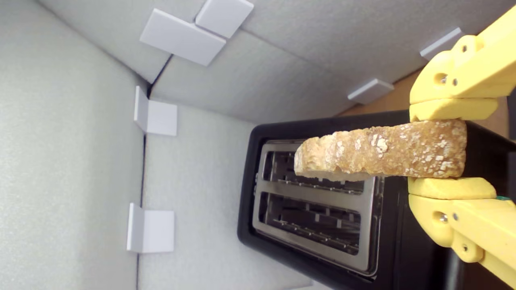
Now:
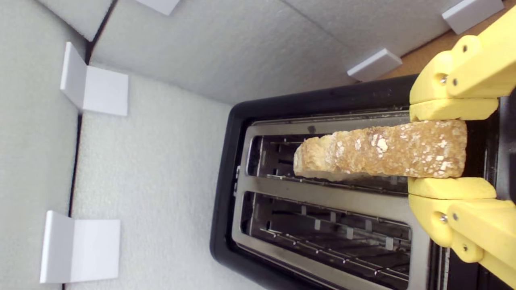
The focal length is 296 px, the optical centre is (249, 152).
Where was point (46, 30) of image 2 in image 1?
[123, 79]
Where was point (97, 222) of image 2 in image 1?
[159, 213]
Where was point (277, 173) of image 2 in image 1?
[286, 178]
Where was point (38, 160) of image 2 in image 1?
[123, 170]
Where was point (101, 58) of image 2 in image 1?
[158, 94]
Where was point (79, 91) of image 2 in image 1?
[144, 120]
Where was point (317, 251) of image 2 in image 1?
[310, 233]
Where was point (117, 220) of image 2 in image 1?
[172, 211]
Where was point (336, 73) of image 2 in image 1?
[338, 97]
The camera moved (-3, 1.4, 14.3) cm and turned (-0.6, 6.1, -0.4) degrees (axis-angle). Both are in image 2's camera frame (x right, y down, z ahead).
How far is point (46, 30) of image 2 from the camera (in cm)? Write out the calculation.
Match in image 1: (123, 79)
Lens distortion: small
Corrected for the turn = (123, 79) rotated by (0.6, -6.1, 0.4) degrees = (84, 71)
Parallax in y = 71 - 30 = 41 px
Pixels from centre = 71 - 152 = -81 px
Depth = (focal length · move down - pixels from centre · move ahead) / parallax = (296 · 1.4 - (-81) · 14.3) / 41 = (414.4 - (-1158.3)) / 41 = 1572.7 / 41 = 38.4 cm
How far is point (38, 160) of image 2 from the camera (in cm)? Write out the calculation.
Match in image 1: (123, 170)
Lens distortion: small
Corrected for the turn = (123, 170) rotated by (0.6, -6.1, 0.4) degrees = (84, 167)
Parallax in x = 84 - 38 = 46 px
Pixels from centre = 84 - 249 = -165 px
Depth = (focal length · move right - pixels from centre · move ahead) / parallax = (296 · (-3) - (-165) · 14.3) / 46 = (-888 - (-2359.5)) / 46 = 1471.5 / 46 = 32.0 cm
